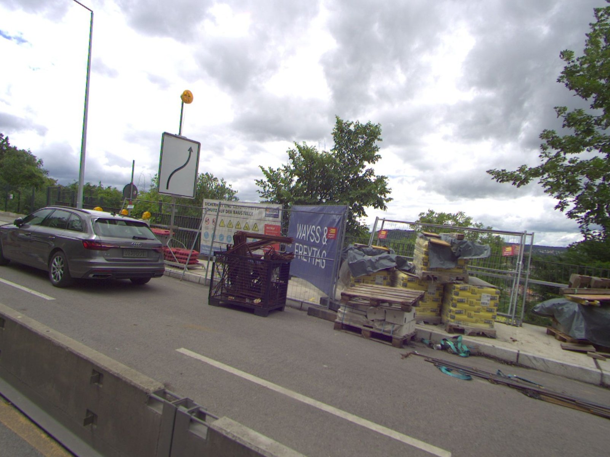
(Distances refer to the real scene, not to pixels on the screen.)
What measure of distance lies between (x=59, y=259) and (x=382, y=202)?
9.06m

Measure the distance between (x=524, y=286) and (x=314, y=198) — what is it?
6.67 meters

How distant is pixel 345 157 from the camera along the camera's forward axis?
12.9 meters

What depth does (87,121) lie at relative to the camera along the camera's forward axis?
18074 mm

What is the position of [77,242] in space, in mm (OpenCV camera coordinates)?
(-4035, 234, 6849)

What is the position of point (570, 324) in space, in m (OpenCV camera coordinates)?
(4.51, 1.57, 6.21)

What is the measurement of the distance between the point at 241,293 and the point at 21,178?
1431 inches

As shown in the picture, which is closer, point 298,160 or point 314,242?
point 314,242

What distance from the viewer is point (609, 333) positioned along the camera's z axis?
601 centimetres

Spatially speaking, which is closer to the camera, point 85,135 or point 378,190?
point 378,190

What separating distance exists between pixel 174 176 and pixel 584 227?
10.4 meters

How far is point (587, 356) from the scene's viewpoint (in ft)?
18.7

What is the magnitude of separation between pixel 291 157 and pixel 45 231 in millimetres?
7777

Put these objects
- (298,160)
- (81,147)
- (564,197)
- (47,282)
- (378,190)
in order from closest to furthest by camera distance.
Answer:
1. (47,282)
2. (564,197)
3. (378,190)
4. (298,160)
5. (81,147)

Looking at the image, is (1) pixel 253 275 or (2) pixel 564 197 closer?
(1) pixel 253 275

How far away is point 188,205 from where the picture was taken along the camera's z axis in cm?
3182

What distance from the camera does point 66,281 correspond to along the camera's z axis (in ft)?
22.6

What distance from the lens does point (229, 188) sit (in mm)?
35406

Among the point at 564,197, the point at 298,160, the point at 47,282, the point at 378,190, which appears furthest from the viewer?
the point at 298,160

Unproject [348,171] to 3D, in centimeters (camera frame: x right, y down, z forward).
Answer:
(148, -184, 1271)

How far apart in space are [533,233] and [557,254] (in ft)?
9.83

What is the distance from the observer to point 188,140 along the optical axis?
10941 millimetres

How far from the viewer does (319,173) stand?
1210 centimetres
